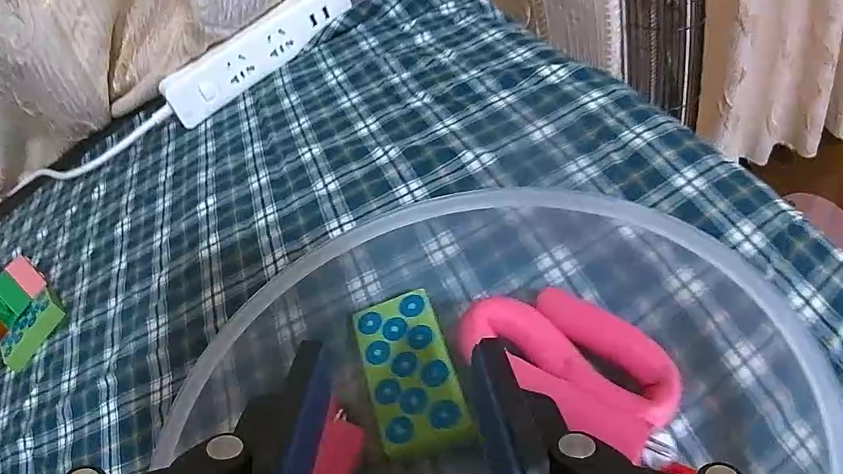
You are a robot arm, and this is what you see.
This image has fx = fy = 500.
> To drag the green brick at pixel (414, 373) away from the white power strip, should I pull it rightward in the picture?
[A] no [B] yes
[B] yes
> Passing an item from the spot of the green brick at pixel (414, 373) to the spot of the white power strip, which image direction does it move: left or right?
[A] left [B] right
[A] left
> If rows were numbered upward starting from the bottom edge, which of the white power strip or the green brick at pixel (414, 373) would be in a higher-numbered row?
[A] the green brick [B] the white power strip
[B] the white power strip
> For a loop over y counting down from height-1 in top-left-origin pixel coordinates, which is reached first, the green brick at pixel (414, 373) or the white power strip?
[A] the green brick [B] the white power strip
[A] the green brick
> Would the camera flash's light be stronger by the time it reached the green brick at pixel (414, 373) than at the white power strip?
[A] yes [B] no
[A] yes
